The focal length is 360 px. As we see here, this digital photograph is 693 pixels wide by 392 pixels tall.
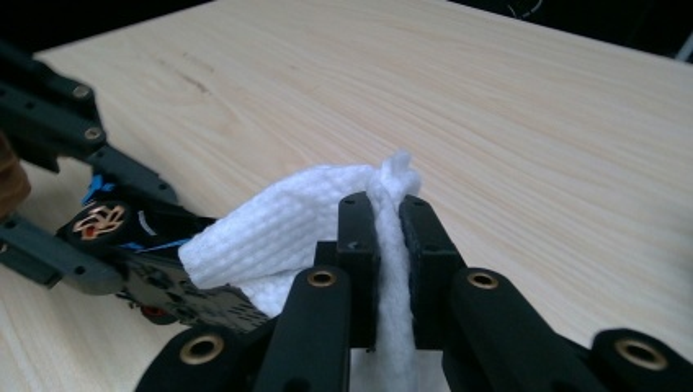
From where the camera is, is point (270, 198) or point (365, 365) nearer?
point (365, 365)

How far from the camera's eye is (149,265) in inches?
4.94

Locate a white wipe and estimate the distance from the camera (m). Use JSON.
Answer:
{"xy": [278, 237], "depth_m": 0.106}

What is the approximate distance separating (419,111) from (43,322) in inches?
10.60

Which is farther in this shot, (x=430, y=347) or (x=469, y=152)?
(x=469, y=152)

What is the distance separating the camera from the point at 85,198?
5.34 inches

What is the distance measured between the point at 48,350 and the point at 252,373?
160mm

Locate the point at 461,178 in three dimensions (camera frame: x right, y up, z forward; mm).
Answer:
(76, 12, 232)

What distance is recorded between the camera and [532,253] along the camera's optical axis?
0.630 feet

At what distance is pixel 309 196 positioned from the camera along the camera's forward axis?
10.9cm

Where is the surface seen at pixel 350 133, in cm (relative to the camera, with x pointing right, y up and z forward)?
(0.4, 4.8, 26.9)

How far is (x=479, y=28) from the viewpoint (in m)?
0.40

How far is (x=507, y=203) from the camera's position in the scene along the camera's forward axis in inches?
8.57

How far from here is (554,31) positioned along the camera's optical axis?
39.2 cm

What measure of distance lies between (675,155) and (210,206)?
12.47 inches

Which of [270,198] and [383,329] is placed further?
[270,198]

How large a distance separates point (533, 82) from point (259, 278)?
314 millimetres

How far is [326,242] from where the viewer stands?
0.09m
